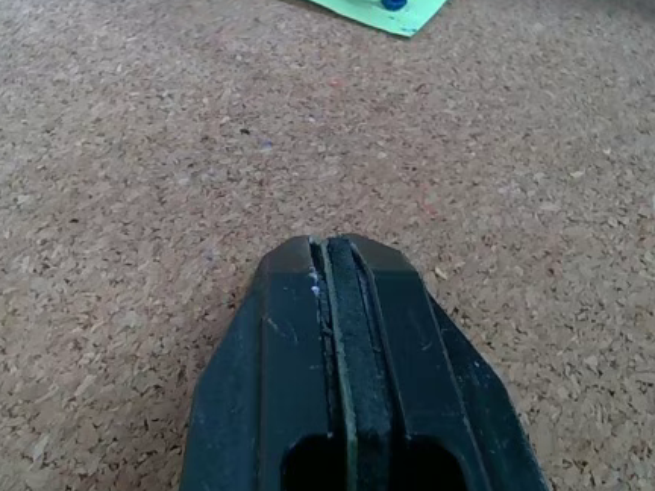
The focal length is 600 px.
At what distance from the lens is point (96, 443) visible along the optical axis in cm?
8.6

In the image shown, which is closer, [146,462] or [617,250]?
[146,462]

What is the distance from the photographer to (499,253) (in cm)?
11.8

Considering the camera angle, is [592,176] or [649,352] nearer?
[649,352]

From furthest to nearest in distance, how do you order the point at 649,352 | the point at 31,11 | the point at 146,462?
the point at 31,11
the point at 649,352
the point at 146,462

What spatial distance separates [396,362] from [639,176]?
9.7 centimetres

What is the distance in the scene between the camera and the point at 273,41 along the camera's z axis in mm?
157

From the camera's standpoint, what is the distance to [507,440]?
6.4 centimetres

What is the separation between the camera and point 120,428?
0.088 metres

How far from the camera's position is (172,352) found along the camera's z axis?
9.7cm

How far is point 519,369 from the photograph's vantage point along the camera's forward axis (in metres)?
0.102

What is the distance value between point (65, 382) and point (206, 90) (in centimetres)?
7.9

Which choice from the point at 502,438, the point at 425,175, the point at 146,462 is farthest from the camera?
the point at 425,175

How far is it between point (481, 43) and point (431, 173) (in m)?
0.058

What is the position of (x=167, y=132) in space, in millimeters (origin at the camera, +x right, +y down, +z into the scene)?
(-36, -25, 130)

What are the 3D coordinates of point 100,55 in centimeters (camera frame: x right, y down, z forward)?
(-5.9, -4.9, 14.6)

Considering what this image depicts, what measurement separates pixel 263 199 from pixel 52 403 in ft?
0.181

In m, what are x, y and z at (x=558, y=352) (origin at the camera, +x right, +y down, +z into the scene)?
(0.039, 0.018, 0.105)

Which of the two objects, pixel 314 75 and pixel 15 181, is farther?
pixel 314 75

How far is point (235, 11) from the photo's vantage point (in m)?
0.166

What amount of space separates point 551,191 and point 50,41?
0.130 metres

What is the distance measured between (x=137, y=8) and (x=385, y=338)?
0.136 metres

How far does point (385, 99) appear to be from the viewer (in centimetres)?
14.6
